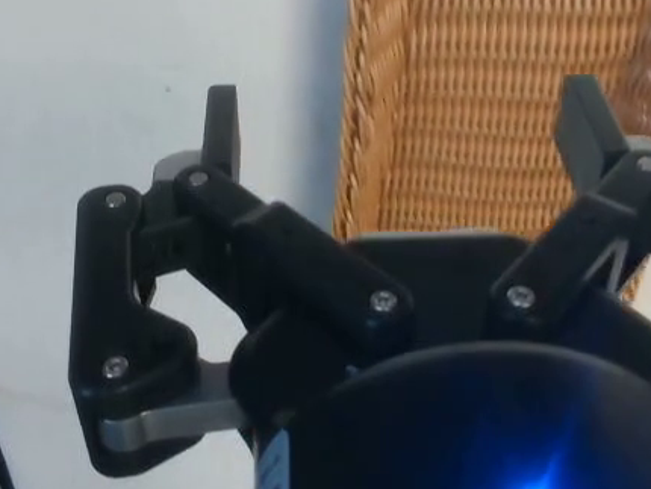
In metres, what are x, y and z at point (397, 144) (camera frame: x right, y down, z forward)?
(0.044, -0.061, 0.562)

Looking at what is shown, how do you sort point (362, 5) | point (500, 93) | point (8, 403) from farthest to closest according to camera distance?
point (8, 403) > point (500, 93) > point (362, 5)

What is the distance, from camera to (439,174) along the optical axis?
57.7cm

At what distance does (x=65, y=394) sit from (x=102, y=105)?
0.28 metres

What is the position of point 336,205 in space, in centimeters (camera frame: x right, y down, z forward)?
(0.7, -2.3, 53.8)

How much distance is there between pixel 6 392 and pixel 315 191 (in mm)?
324

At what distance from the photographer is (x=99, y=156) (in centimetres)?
58.3

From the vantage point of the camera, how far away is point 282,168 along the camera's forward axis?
589 mm

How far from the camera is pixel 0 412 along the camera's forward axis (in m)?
0.76

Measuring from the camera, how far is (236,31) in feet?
1.72

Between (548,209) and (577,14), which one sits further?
(548,209)

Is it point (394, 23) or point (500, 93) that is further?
point (500, 93)

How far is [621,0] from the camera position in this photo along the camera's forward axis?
50.3 centimetres

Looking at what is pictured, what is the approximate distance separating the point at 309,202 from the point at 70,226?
6.49 inches

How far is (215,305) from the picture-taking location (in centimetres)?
67.1

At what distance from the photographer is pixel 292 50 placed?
53.4cm

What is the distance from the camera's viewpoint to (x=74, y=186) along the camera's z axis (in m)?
0.60

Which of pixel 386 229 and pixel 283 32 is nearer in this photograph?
pixel 283 32

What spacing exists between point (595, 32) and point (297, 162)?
193mm

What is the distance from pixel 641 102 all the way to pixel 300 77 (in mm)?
195

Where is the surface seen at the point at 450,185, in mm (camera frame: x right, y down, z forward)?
(79, -37, 583)

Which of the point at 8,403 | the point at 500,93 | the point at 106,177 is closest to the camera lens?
the point at 500,93

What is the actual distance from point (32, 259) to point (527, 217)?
340 millimetres
